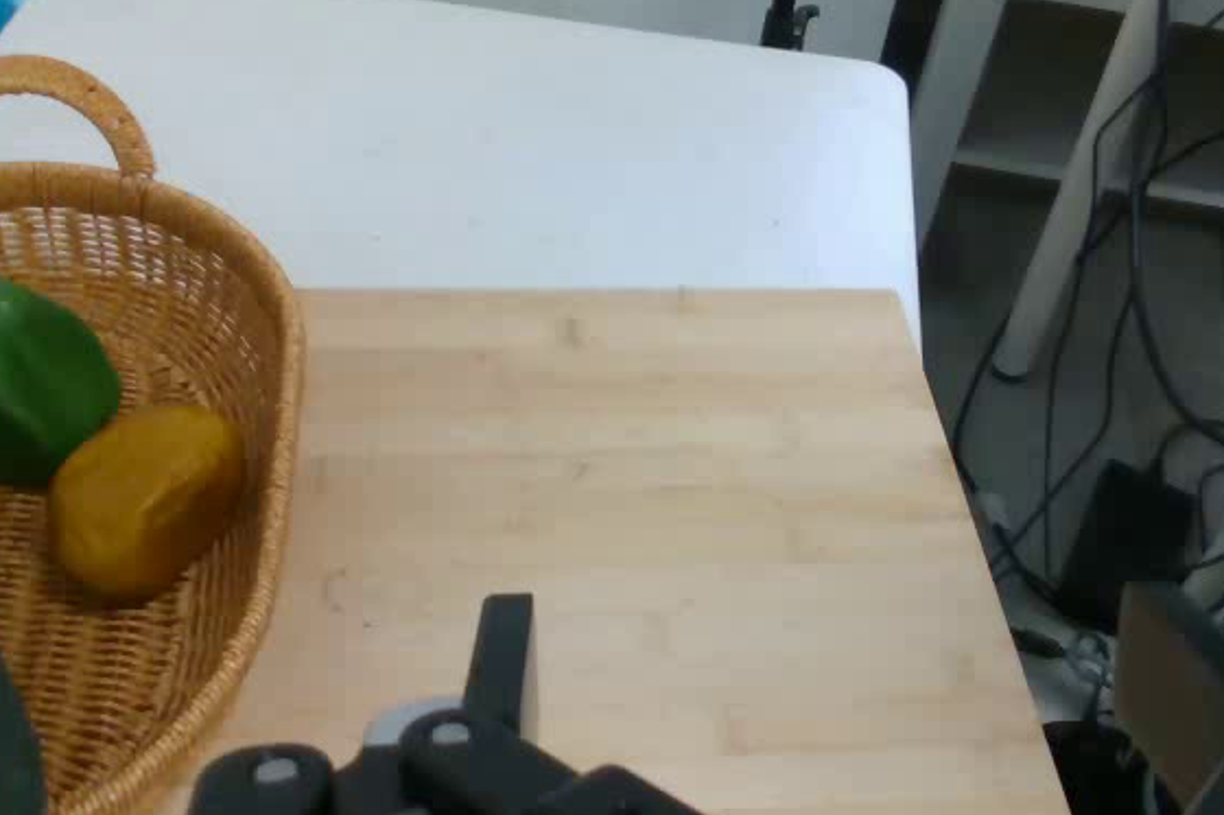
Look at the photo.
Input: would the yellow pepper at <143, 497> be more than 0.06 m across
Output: yes
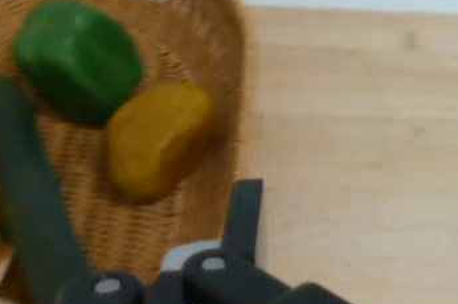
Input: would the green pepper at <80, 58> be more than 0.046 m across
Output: yes
